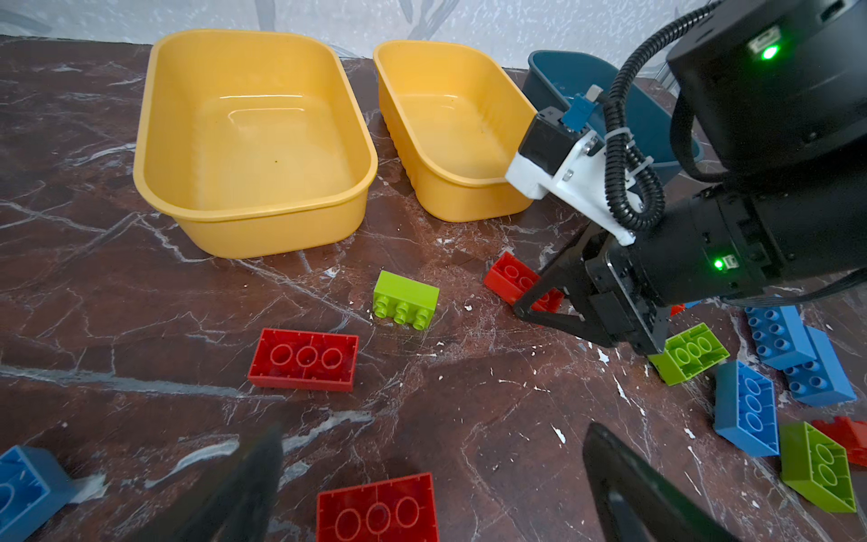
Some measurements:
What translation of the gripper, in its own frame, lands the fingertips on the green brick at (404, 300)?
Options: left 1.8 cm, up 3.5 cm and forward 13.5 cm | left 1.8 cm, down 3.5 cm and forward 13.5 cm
left 1.8 cm, down 3.5 cm and forward 13.5 cm
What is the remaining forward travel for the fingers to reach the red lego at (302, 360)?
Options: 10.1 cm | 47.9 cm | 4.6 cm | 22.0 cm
10.1 cm
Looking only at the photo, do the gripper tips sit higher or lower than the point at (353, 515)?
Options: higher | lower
higher
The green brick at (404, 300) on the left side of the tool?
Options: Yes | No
Yes
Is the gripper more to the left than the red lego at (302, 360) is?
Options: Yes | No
No
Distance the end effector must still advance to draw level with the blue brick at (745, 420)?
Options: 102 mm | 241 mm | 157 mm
102 mm
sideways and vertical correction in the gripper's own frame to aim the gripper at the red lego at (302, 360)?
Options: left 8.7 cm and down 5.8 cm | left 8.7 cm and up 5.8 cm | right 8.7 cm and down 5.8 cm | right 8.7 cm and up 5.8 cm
left 8.7 cm and down 5.8 cm
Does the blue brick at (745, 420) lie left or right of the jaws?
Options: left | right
right
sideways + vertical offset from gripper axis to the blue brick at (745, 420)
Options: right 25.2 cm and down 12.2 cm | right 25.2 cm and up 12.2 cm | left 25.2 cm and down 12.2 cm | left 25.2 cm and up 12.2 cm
right 25.2 cm and down 12.2 cm
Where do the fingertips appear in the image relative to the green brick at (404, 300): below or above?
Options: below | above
below
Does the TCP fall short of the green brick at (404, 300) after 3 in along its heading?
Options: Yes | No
Yes
